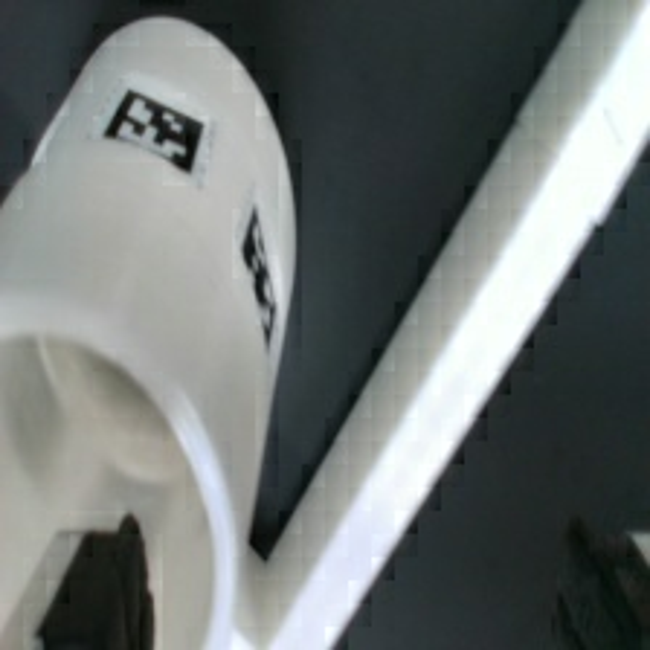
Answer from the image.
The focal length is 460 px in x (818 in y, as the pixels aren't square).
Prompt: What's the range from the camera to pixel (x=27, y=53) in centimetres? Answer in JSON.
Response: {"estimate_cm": 16}

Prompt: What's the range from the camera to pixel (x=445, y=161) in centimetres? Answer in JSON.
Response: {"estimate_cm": 18}

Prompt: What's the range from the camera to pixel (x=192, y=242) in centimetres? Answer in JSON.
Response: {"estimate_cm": 11}

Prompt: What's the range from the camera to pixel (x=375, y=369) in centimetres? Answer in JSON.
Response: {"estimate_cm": 20}

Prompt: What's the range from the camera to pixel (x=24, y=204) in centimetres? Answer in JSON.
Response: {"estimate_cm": 10}

